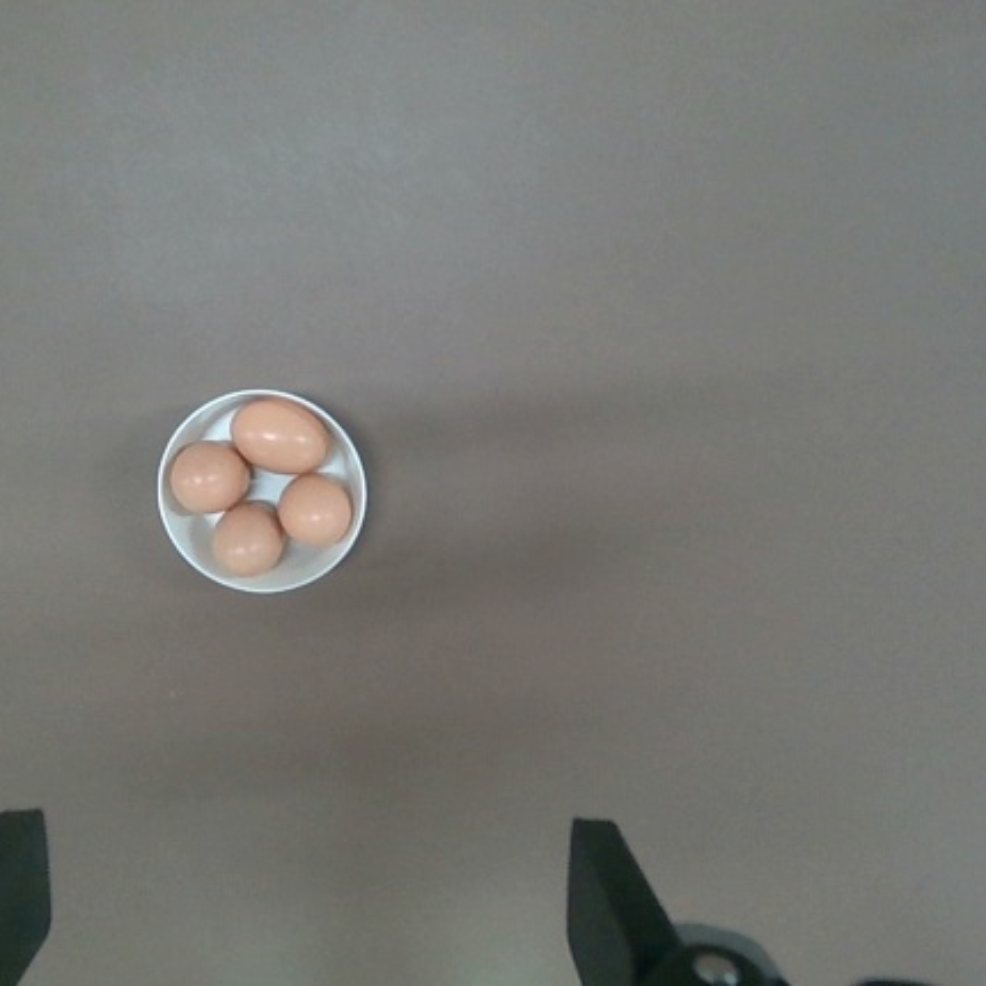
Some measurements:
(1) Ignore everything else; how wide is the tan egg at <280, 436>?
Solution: Looks like 2.2 inches.
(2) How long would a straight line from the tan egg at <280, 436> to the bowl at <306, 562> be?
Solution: Roughly 3.0 inches.
